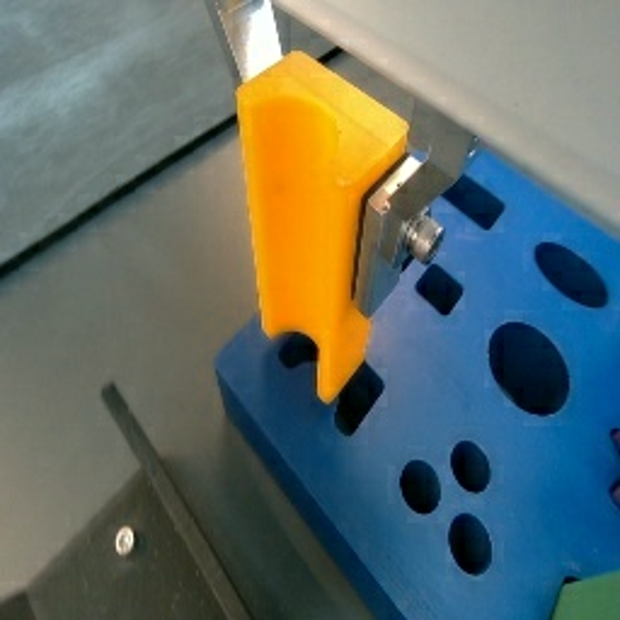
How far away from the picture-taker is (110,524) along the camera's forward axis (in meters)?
0.202

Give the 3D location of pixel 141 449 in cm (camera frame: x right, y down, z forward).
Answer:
(-7.1, 4.6, 16.5)

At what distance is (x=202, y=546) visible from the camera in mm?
154

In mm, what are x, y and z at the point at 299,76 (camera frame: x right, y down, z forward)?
(-1, -57, 123)

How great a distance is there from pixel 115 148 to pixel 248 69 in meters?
0.232

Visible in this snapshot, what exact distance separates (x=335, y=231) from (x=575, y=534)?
153mm

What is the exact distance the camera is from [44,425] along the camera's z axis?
23.3cm

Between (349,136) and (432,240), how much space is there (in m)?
0.033

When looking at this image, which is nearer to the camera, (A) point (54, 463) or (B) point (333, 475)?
(B) point (333, 475)

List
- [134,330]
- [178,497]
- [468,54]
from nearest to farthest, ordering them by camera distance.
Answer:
1. [468,54]
2. [178,497]
3. [134,330]

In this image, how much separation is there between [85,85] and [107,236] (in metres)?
0.092

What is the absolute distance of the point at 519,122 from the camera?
6.6cm

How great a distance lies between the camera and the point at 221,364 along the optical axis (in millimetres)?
198

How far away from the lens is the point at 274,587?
0.650 ft

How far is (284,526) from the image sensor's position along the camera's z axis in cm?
21.1

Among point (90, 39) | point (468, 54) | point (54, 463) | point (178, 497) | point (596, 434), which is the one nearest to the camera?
point (468, 54)

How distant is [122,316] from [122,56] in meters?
0.169

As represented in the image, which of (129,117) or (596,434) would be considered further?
(129,117)

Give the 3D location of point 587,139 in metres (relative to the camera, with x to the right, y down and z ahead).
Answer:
(0.045, -0.020, 0.060)

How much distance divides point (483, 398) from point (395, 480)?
0.193 ft

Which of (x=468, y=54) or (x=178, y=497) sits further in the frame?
(x=178, y=497)

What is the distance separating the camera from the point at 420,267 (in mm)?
229

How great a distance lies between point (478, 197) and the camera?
26.9cm
